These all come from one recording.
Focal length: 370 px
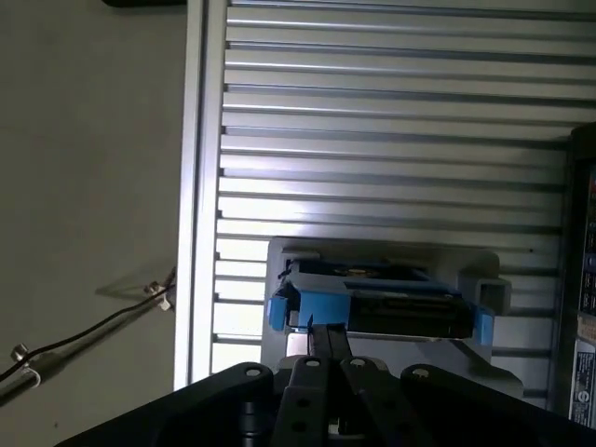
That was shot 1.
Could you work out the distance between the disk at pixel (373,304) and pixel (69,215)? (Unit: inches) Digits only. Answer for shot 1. 49.9
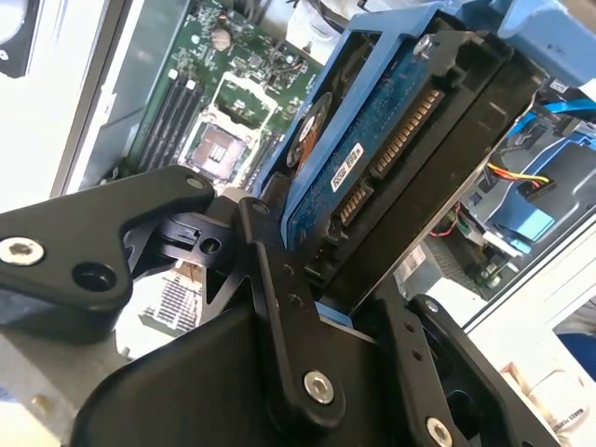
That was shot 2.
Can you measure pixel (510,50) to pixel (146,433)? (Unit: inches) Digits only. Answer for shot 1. 16.5
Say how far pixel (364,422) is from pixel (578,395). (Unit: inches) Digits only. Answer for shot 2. 44.1
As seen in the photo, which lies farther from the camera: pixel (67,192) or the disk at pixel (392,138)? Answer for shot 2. pixel (67,192)
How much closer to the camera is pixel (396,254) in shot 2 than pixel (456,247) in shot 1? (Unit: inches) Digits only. 9.7
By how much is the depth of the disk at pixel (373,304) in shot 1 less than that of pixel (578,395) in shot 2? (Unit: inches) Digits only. 26.9
